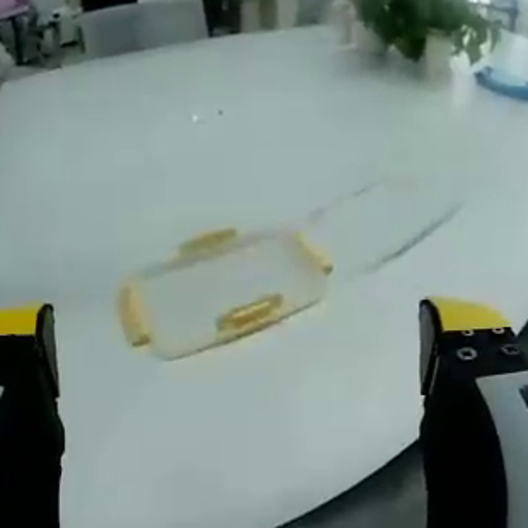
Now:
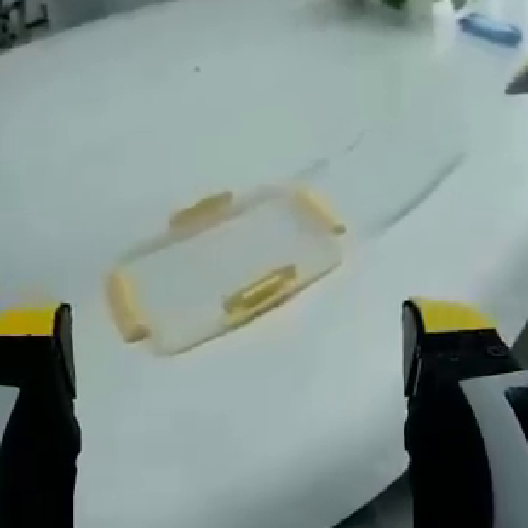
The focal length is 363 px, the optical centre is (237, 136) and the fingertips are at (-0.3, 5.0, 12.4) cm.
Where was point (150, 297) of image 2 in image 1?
[154, 310]
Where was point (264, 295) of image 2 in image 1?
[253, 317]
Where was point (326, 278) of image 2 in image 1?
[311, 308]
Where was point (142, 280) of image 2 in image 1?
[148, 295]
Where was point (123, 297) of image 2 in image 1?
[130, 308]
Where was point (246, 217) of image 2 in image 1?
[245, 251]
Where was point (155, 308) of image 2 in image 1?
[158, 320]
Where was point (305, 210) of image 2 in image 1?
[298, 250]
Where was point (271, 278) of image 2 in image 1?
[260, 304]
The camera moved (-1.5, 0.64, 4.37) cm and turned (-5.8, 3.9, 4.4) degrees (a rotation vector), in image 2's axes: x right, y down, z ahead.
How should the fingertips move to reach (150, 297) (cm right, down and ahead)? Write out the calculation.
In image 1: (154, 310)
Lens distortion: too large to triangulate
Depth ≈ 26.4 cm
Right of the camera ≈ -7.0 cm
Down from the camera ≈ 12.8 cm
From the fingertips = (right, down, depth) - fingertips = (-7.0, 12.8, 26.4) - (-0.3, 5.0, 12.4) = (-6.7, 7.8, 14.0) cm
Between the fingers? no
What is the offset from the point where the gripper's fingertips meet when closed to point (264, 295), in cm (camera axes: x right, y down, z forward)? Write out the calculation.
In image 1: (253, 317)
Lens distortion: large, but it mostly cancels out here
Corrected for the turn = (253, 317) rotated by (5.8, -3.9, -4.4) degrees = (240, 272)
Shift in x = 240 - 264 = -24 px
Pixels from centre = 240 - 237 = 3 px
Depth = (focal length · move right - pixels from centre · move ahead) / shift = (363 · (-1.5) - 3 · 4.37) / (-24) = (-544.5 - 13.11) / (-24) = -557.61 / (-24) = 23.2 cm
Right of the camera ≈ 1.9 cm
Down from the camera ≈ 10.9 cm
From the fingertips = (right, down, depth) - fingertips = (1.9, 10.9, 23.2) - (-0.3, 5.0, 12.4) = (2.2, 5.9, 10.8) cm
Between the fingers? no
